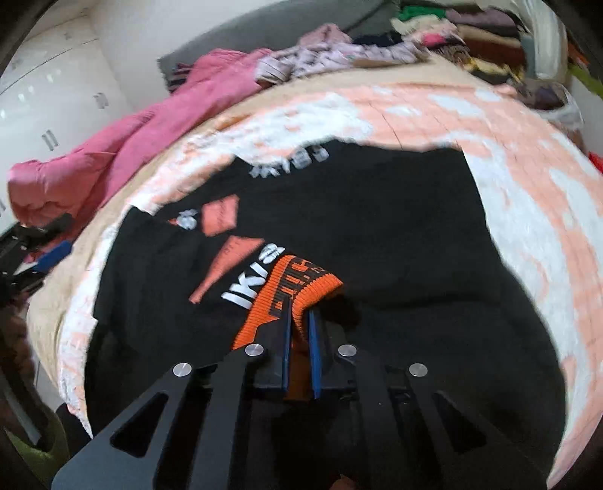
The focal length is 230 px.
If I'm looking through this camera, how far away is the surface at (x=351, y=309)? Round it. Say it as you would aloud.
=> Fourteen centimetres
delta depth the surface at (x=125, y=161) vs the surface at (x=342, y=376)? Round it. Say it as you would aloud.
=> Fifty-seven centimetres
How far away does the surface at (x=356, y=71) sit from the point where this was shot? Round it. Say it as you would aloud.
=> Sixty-one centimetres
